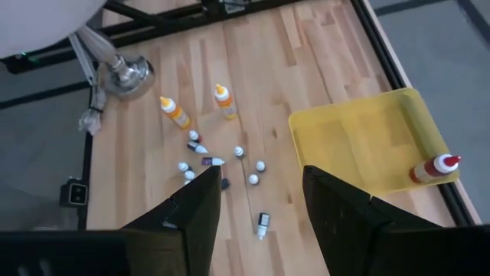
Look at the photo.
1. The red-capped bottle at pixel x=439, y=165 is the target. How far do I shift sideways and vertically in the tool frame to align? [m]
0.303 m right, then 0.126 m down
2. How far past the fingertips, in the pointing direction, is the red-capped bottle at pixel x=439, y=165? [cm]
About 25.7 cm
